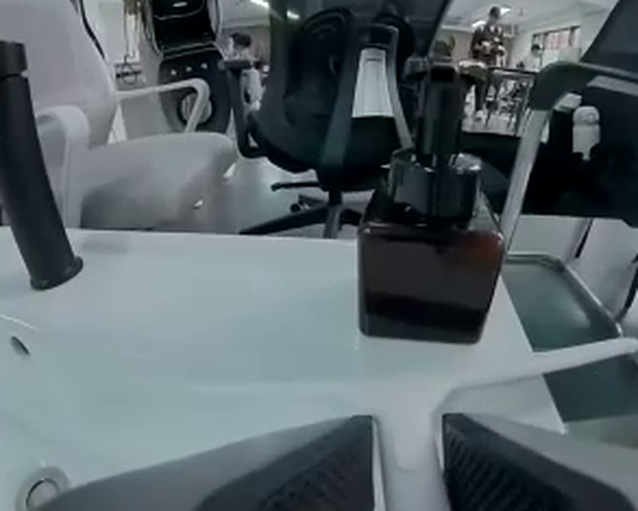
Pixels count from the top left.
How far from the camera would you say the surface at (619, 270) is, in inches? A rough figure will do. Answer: 36 inches
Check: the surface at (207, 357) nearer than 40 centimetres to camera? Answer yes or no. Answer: Yes
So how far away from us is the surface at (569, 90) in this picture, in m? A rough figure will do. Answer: 0.34 metres
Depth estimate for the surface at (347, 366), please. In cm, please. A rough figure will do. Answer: 15 centimetres
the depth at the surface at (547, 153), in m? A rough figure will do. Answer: 0.67 metres
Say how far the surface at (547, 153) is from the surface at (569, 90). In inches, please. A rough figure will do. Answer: 16 inches
